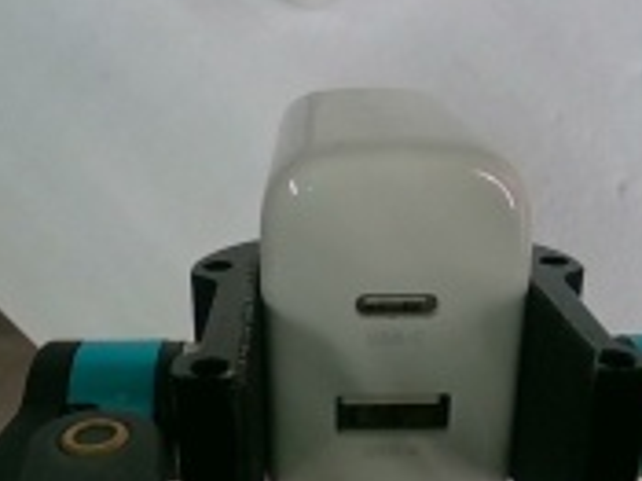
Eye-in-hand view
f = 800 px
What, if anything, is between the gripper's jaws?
A white USB charger is between the jaws.
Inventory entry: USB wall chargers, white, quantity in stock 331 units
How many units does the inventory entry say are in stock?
331 units
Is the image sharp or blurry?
Somewhat blurry
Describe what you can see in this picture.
A white, rounded charger with two USB ports on its face sits between the black jaws of a gripper that has teal parts. Behind it is a plain, pale surface, with a small brown area at the left edge.
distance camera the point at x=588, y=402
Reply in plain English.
Approximately 82 millimetres.
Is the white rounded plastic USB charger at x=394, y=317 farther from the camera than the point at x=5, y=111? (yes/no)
No.
